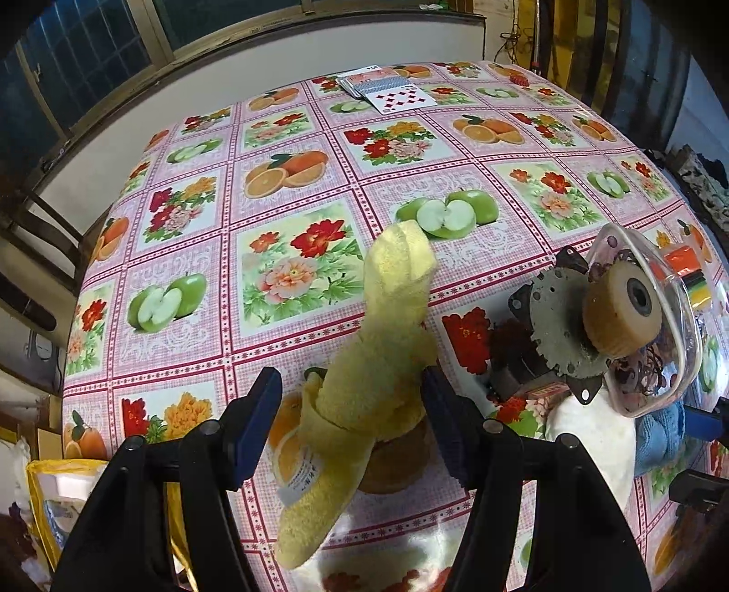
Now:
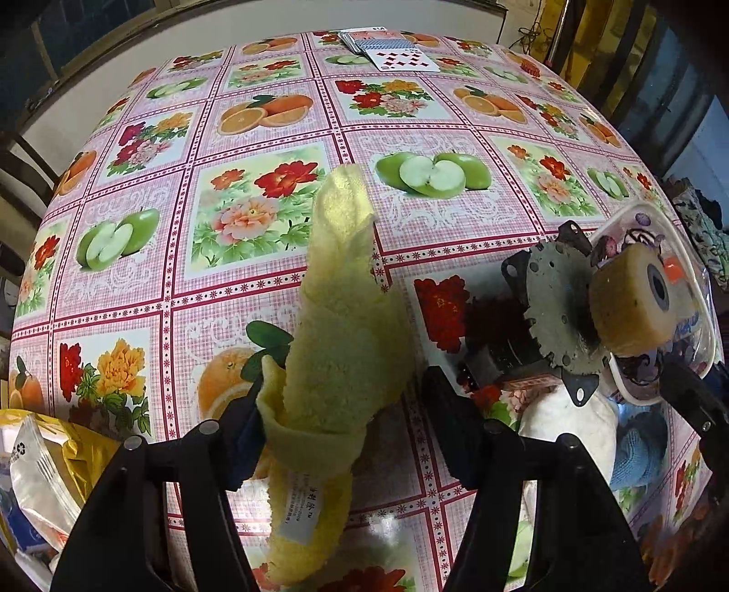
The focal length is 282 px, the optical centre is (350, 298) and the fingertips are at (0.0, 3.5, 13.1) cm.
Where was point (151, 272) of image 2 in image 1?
[207, 332]
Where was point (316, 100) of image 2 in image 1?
[330, 155]
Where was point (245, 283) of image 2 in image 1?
[298, 337]
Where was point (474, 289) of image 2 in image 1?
[494, 316]
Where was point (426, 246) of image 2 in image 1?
[448, 285]
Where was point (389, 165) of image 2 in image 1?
[407, 214]
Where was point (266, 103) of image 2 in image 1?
[285, 162]
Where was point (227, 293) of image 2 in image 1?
[283, 346]
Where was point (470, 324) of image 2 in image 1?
[493, 347]
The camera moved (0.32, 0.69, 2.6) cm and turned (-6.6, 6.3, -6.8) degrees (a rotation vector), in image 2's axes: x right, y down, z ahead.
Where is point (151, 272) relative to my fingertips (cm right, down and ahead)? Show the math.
Match in image 1: (207, 332)
Lens distortion: too large to triangulate
Estimated depth ≈ 14.4 cm
Right of the camera ≈ -12.5 cm
Down from the camera ≈ -1.7 cm
From the fingertips = (right, down, depth) - fingertips = (-12.5, -1.7, 14.4) - (0.0, 3.5, 13.1) = (-12.5, -5.2, 1.3) cm
Between the fingers? no
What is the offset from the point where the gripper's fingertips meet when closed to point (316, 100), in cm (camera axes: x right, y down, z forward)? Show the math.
Match in image 1: (330, 155)
Lens distortion: too large to triangulate
Estimated depth ≈ 21.5 cm
Right of the camera ≈ -3.2 cm
Down from the camera ≈ -18.6 cm
From the fingertips = (right, down, depth) - fingertips = (-3.2, -18.6, 21.5) - (0.0, 3.5, 13.1) = (-3.2, -22.1, 8.4) cm
Between the fingers? no
